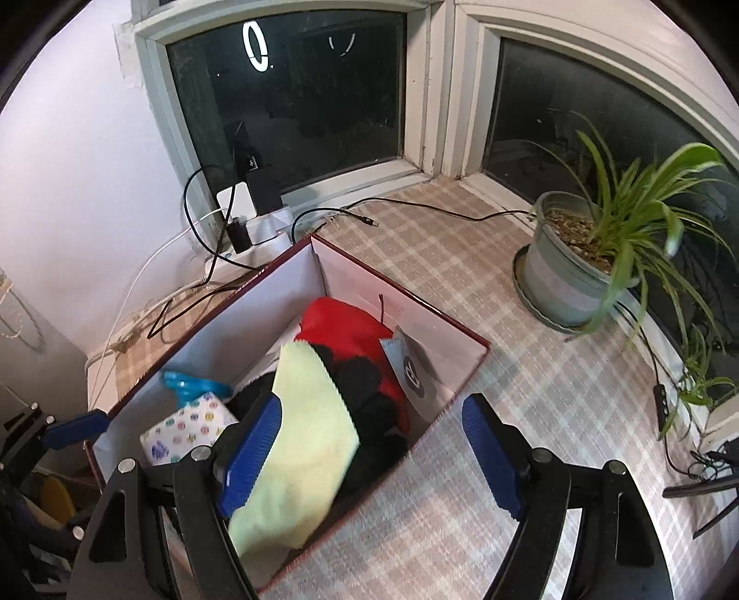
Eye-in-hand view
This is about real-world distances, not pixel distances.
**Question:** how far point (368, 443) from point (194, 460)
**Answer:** 12.1 cm

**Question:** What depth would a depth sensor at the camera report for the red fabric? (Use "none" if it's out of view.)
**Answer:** 22.8 cm

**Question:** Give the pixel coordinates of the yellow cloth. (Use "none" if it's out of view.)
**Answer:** (300, 443)

